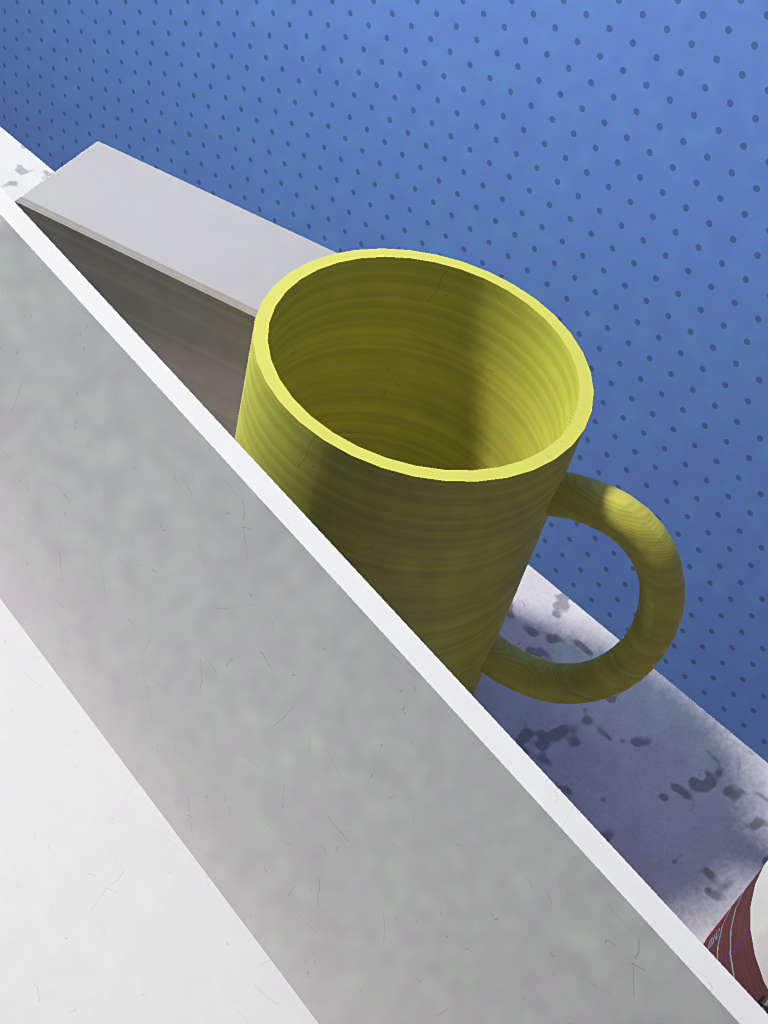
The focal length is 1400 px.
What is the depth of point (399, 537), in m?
0.281
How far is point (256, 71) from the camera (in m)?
0.580
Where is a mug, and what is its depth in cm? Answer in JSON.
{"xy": [445, 405], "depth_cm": 34.5}
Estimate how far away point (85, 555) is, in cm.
29.8
